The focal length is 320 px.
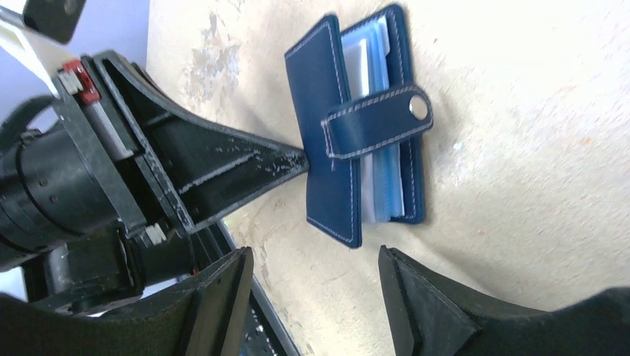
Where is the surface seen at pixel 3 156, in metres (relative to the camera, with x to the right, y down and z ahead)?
(-0.161, -0.011, 0.168)

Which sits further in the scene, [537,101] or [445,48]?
[445,48]

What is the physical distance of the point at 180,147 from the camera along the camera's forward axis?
177 mm

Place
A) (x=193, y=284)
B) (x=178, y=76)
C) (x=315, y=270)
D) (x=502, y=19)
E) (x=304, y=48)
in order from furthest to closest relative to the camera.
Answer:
(x=178, y=76)
(x=315, y=270)
(x=304, y=48)
(x=502, y=19)
(x=193, y=284)

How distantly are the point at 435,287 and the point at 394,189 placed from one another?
7.3 cm

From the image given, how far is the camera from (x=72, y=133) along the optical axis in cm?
15.3

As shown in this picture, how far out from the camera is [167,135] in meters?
0.17

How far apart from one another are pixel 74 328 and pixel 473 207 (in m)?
0.14

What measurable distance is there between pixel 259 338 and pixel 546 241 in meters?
0.27

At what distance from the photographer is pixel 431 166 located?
151 millimetres

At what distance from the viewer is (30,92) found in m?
0.44

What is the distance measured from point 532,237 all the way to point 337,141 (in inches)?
3.40

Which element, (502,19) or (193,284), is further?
(502,19)

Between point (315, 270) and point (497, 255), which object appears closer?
point (497, 255)

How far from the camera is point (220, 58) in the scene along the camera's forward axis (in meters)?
0.29

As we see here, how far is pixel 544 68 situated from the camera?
0.11m

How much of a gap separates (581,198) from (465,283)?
6.0cm

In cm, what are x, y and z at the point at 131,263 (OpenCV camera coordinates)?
(-18.8, 8.8, 33.1)

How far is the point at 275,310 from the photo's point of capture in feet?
0.93

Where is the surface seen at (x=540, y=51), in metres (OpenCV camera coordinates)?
(0.080, -0.045, 0.113)

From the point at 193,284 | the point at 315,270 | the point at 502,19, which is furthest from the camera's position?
the point at 315,270

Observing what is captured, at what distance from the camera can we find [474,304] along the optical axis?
0.07 metres
